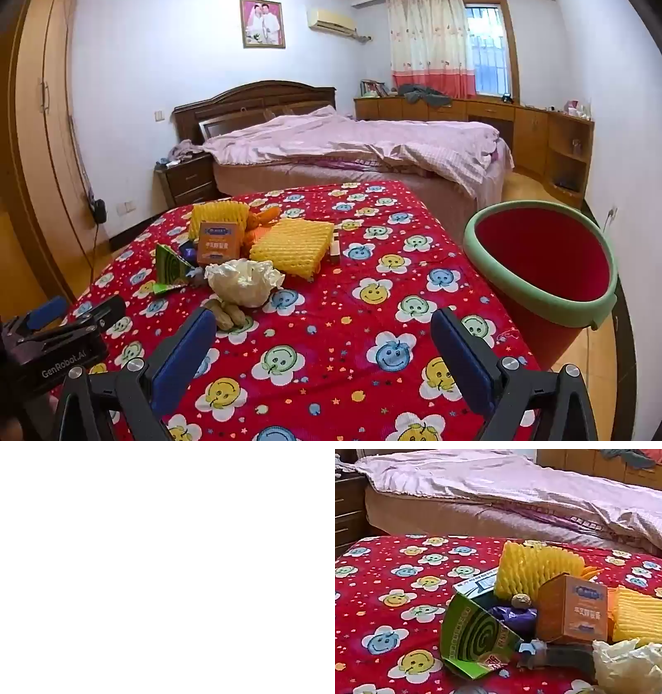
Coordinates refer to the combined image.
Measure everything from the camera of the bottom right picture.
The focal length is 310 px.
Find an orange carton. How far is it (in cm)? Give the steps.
Pixel: (571, 609)
Endpoints: (571, 575), (571, 644)
Apparent span = 644 - 575 = 69 px
Real span ≈ 5.2 cm
Depth = focal length * real span / apparent span = 310 * 5.2 / 69 = 23.4 cm
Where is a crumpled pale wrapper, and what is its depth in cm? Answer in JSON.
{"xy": [632, 670], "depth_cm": 17.7}
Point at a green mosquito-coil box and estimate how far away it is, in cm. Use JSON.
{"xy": [477, 641], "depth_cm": 24.4}
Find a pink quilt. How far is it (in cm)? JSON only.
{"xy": [536, 491], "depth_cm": 115.8}
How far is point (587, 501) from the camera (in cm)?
98.9
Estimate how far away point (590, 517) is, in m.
0.94
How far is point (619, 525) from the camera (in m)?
0.85
